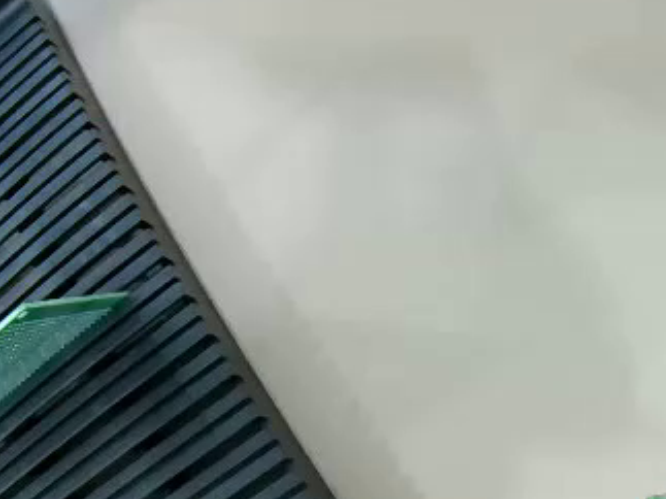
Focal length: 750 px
The z-distance from the camera to the black ribbed rack @ (89,485) is 241 mm.
The z-distance from the camera to point (137,79) is 294 mm.
The z-distance from the camera to point (11,271) is 264 mm.
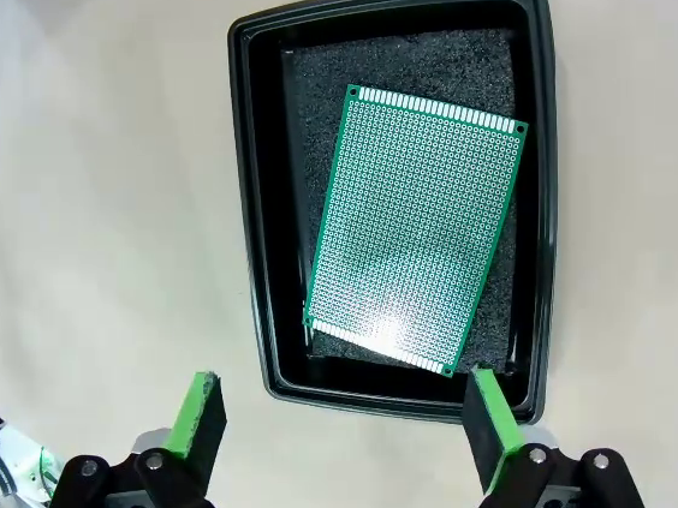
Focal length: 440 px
The z-distance from the camera to point (644,108) is 152 mm.
The z-distance from the camera to point (100,101) is 252 mm.
The z-distance from the camera to point (304,58) is 187 mm.
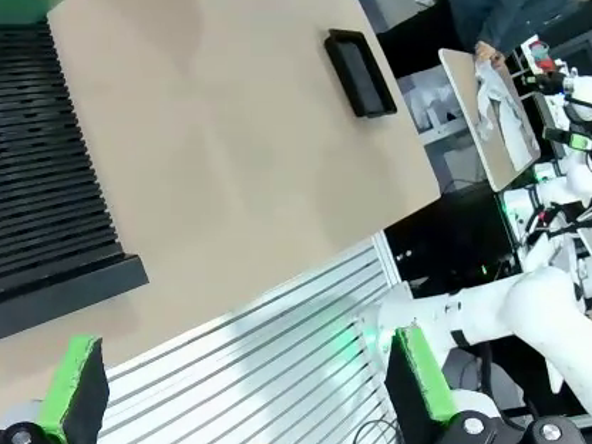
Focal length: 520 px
The z-distance from the camera to the table @ (224,165) is 665 mm.
The z-distance from the camera to the rack @ (10,178) is 416 mm.
The z-distance from the camera to point (4,241) is 401 mm.
